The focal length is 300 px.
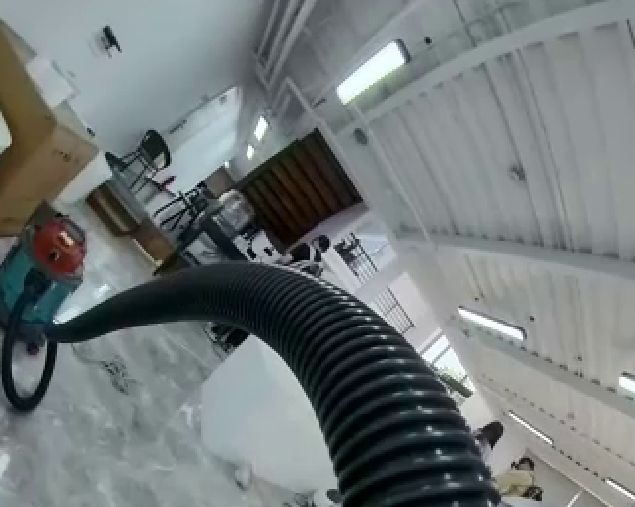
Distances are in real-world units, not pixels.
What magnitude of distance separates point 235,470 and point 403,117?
3.337 m

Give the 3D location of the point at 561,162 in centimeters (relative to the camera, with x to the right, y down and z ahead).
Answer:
(160.3, -77.7, 170.9)

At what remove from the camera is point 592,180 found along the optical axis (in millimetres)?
1524

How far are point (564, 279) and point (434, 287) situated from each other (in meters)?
2.609

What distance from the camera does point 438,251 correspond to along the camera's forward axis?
3636 mm

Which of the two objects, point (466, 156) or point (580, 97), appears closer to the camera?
point (580, 97)

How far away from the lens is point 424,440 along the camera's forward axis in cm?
6.4

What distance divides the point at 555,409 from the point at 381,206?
442.9 cm

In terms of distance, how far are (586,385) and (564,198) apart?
2446 mm

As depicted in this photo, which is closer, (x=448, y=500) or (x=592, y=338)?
(x=448, y=500)

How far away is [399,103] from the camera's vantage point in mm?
2712

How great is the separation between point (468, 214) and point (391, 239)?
1.722 metres

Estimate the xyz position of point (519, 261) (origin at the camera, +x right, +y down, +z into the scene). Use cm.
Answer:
(180.9, -2.9, 236.7)

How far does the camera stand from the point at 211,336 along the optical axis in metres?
3.348

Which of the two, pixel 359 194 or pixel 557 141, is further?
pixel 359 194

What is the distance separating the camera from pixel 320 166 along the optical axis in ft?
16.258

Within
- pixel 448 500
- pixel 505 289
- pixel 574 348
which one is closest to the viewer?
pixel 448 500

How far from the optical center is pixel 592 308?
1.948 meters

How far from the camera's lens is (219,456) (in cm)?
150.2

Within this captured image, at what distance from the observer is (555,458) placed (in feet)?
11.564

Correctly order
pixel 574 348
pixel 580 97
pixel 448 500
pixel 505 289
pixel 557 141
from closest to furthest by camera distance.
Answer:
pixel 448 500, pixel 580 97, pixel 557 141, pixel 574 348, pixel 505 289

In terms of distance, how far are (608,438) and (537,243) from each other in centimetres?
347.1

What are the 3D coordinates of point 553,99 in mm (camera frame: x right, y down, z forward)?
(1351, -1114, 1538)
